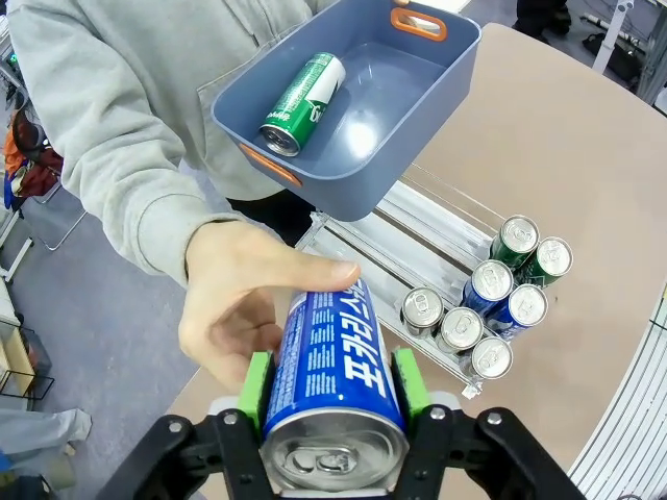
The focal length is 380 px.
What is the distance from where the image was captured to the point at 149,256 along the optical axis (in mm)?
271

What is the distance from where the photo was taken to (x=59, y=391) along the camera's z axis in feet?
5.24

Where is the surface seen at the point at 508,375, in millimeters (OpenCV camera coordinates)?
(265, 188, 512)

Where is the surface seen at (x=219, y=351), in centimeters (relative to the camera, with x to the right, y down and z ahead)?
(-6.8, 5.8, 20.9)

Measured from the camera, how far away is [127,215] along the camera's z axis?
0.29 meters

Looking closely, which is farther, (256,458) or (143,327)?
(143,327)

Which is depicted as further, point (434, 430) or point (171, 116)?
point (171, 116)

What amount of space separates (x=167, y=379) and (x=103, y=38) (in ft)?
5.06

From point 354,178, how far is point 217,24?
299 millimetres

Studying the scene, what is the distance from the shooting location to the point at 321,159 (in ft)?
1.36

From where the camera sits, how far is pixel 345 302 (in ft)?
0.54

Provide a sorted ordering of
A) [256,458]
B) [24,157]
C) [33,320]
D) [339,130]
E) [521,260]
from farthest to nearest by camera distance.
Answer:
[33,320] → [24,157] → [521,260] → [339,130] → [256,458]

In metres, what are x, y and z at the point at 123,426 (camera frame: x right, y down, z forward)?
(-1.020, 0.838, 1.474)

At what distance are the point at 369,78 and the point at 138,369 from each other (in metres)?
1.68

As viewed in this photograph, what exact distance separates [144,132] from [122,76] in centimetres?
7.6

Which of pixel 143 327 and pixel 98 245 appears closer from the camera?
pixel 143 327

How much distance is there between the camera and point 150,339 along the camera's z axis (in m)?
1.62

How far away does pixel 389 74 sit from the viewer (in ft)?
1.47

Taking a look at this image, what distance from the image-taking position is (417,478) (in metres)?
0.08

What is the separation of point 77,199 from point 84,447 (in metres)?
1.54

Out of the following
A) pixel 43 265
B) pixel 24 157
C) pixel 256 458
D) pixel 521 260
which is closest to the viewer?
pixel 256 458

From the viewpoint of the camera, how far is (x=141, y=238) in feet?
0.90

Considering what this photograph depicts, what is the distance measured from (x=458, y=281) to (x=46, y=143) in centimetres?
222.3
